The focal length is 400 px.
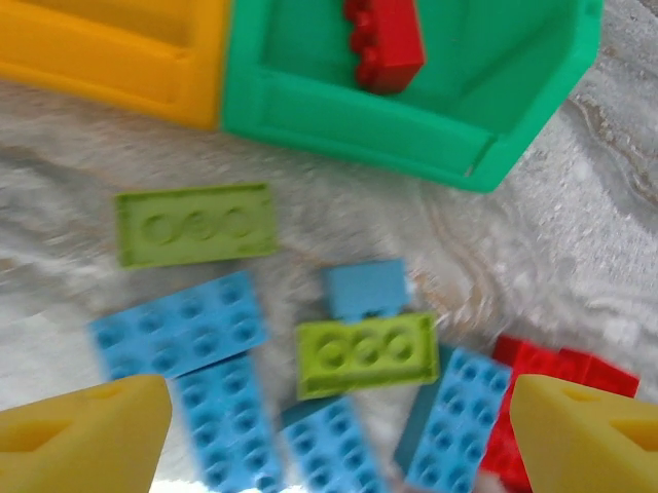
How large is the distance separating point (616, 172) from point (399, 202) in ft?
0.439

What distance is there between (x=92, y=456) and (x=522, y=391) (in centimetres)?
8.4

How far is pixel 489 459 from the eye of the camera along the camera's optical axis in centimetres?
18.5

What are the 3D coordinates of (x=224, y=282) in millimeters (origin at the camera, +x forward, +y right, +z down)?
(165, -45, 15)

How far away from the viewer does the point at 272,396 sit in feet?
0.603

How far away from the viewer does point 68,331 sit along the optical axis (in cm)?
16.9

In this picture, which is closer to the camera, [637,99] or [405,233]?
[405,233]

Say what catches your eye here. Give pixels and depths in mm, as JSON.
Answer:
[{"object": "red brick", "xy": [386, 41], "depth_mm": 166}]

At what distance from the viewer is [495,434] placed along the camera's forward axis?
186mm

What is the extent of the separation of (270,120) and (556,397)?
127mm

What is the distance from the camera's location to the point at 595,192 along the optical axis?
22.5 cm

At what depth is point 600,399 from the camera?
7.5cm

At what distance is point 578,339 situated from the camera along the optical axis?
218mm

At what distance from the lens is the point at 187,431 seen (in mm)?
159

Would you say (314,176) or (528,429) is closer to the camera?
(528,429)

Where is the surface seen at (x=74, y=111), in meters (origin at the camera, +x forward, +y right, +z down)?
(0.174, -0.113, -0.059)

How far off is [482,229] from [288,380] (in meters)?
0.124

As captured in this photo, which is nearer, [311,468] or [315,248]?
[311,468]
